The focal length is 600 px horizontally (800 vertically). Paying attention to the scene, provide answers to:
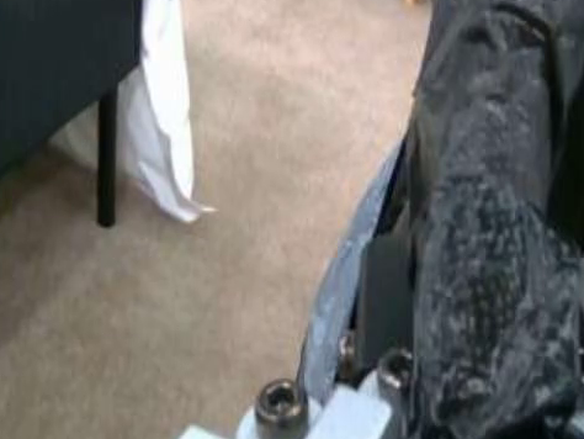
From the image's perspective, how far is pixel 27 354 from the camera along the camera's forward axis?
2.583ft

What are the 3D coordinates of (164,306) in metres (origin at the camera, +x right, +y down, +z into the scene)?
(-0.172, 0.090, 0.879)

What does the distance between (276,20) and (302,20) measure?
8.1 cm

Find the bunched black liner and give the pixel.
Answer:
[489, 339]

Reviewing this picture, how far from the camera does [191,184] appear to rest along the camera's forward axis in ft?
3.287

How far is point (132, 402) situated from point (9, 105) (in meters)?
0.286

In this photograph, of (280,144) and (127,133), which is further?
(280,144)

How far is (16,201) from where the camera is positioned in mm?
967

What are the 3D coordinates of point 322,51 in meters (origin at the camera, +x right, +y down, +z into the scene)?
(0.082, -0.324, 1.564)

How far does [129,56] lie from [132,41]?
0.016 meters

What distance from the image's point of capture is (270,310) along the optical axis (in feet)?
2.991

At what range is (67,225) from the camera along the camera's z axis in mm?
954

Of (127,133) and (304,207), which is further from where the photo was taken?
(304,207)

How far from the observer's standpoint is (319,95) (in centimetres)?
140.2

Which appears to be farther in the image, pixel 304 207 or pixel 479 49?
pixel 304 207

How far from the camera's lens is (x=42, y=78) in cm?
70.4

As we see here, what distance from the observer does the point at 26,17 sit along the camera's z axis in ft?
2.157

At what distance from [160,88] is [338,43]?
0.802 meters
